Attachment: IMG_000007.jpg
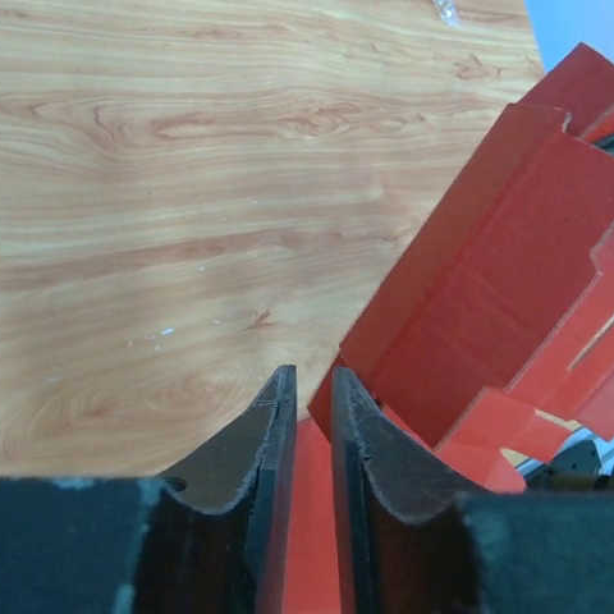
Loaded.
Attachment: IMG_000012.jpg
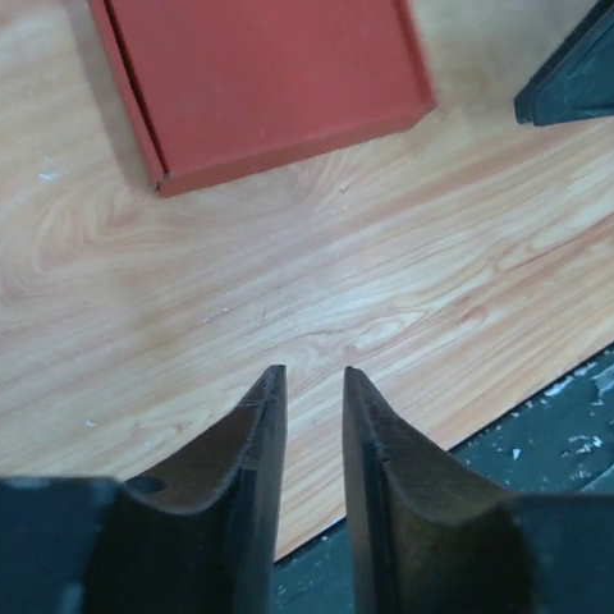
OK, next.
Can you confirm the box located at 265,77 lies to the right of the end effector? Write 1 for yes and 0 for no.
0
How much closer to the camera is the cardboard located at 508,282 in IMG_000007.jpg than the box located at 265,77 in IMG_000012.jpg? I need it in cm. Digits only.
9.4
